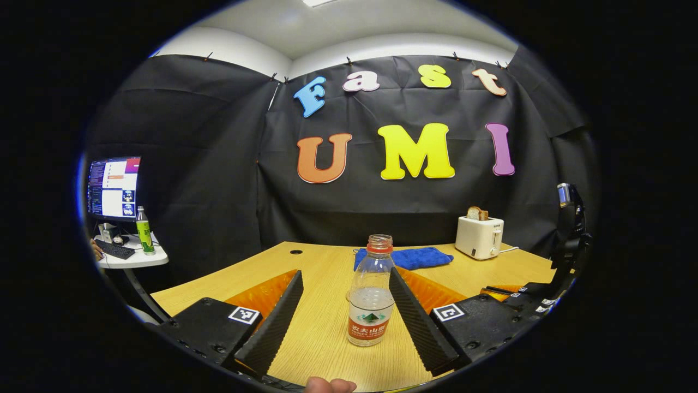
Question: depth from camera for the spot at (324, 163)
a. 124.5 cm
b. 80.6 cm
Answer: b

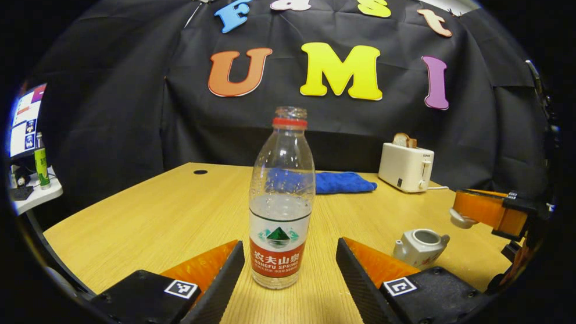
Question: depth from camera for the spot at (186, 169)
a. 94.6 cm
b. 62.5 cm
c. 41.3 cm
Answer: b

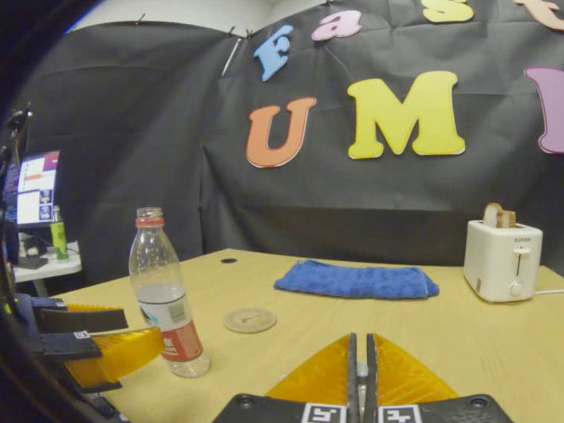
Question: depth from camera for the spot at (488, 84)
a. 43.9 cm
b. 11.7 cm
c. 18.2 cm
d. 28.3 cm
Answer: a

